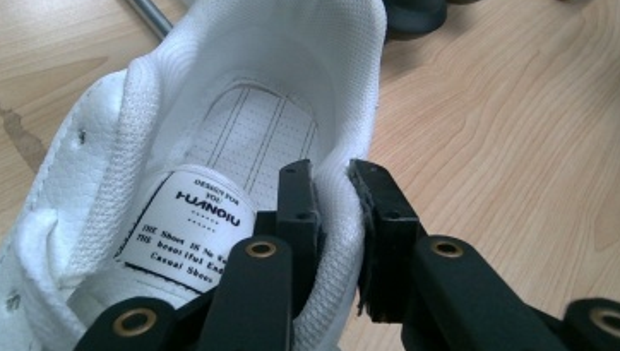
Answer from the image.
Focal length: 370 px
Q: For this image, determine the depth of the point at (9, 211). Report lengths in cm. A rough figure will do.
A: 14
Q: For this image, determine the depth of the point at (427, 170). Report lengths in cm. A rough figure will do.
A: 24
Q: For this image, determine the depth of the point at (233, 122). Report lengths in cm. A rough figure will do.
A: 17
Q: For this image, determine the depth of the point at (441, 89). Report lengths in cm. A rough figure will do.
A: 28
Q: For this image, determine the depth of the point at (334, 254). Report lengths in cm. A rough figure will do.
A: 8
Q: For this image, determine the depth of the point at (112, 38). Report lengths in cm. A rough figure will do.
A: 19
